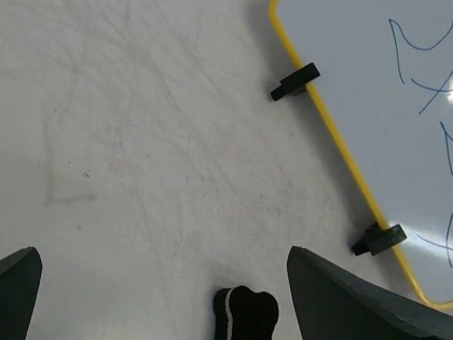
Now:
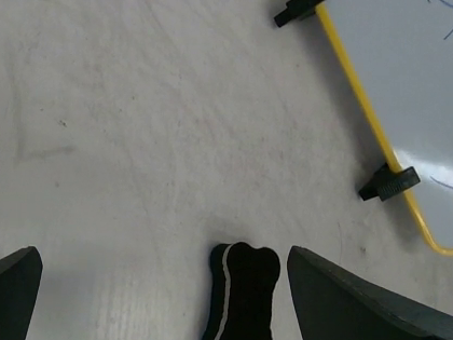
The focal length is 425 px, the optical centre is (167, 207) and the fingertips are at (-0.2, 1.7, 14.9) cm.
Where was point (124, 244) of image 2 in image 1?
[136, 284]
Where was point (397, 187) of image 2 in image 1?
[386, 243]
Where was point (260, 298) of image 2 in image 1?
[259, 339]
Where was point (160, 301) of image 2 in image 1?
[167, 339]
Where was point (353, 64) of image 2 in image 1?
[340, 133]
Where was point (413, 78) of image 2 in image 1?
[394, 146]
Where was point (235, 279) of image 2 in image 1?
[237, 320]
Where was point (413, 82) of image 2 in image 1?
[395, 149]
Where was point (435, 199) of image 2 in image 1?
[422, 254]
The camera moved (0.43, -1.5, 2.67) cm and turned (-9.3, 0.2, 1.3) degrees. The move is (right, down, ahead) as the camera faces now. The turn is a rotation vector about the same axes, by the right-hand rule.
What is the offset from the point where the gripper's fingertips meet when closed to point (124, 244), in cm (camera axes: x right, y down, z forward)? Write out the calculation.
Match in image 1: (136, 284)
Lens distortion: small
Corrected for the turn = (136, 284) rotated by (9.3, -0.2, -1.3) degrees = (136, 215)
Parallax in y = 215 - 244 = -29 px
Pixels from centre = 215 - 207 = 8 px
Depth = (focal length * move down - pixels from centre * move ahead) / parallax = (425 * (-1.5) - 8 * 2.67) / (-29) = (-637.5 - 21.36) / (-29) = -658.86 / (-29) = 22.7 cm
Right of the camera = (x - centre x) * depth / focal length = (124 - 167) * 22.7 / 425 = -2.3 cm
Down from the camera = (y - centre y) * depth / focal length = (244 - 207) * 22.7 / 425 = 2.0 cm
From the fingertips = (right, down, depth) - fingertips = (-2.3, 2.0, 22.7) - (-0.2, 1.7, 14.9) = (-2.1, 0.3, 7.8) cm
Between the fingers? no
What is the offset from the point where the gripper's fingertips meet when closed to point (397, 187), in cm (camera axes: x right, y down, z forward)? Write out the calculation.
Match in image 1: (386, 243)
Lens distortion: small
Corrected for the turn = (386, 243) rotated by (9.3, -0.2, -1.3) degrees = (384, 169)
Parallax in y = 169 - 187 = -18 px
Pixels from centre = 169 - 207 = -38 px
Depth = (focal length * move down - pixels from centre * move ahead) / parallax = (425 * (-1.5) - (-38) * 2.67) / (-18) = (-637.5 - (-101.46)) / (-18) = -536.04 / (-18) = 29.8 cm
Right of the camera ≈ 16.3 cm
Down from the camera ≈ -1.4 cm
From the fingertips = (right, down, depth) - fingertips = (16.3, -1.4, 29.8) - (-0.2, 1.7, 14.9) = (16.5, -3.1, 14.9) cm
Between the fingers? no
